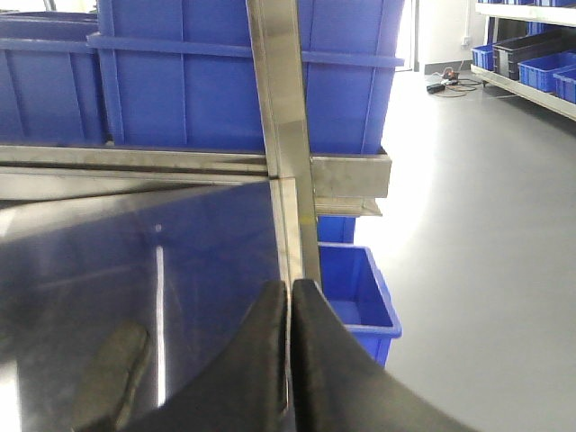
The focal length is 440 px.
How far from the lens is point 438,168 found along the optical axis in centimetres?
279.5

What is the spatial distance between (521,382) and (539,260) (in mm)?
683

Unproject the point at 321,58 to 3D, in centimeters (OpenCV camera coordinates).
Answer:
(5.0, -21.5, 66.4)

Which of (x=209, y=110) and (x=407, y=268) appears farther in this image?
(x=407, y=268)

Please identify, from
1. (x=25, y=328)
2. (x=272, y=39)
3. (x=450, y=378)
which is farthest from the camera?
(x=450, y=378)

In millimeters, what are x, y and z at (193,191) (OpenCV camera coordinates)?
(-136, -16, 644)

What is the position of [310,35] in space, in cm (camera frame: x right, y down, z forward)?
(3.4, -25.0, 66.7)

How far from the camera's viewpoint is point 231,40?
66.4cm

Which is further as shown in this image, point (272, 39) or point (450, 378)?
point (450, 378)

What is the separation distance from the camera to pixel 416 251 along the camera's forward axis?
6.562ft

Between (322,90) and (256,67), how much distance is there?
0.145 meters

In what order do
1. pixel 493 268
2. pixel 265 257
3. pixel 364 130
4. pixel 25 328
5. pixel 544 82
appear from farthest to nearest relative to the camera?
1. pixel 544 82
2. pixel 493 268
3. pixel 364 130
4. pixel 265 257
5. pixel 25 328

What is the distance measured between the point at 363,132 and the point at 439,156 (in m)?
2.412

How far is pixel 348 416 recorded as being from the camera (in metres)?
0.062

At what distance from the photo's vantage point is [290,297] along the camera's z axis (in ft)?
0.394

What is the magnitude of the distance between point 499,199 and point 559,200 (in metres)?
0.273

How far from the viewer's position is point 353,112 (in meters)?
0.720

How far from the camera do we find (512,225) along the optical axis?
6.911 ft

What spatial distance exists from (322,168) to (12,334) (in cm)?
46.6

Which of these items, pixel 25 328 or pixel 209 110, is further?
pixel 209 110

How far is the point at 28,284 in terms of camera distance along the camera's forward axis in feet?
1.492

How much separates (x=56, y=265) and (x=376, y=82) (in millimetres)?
512

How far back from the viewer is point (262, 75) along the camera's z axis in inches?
23.40
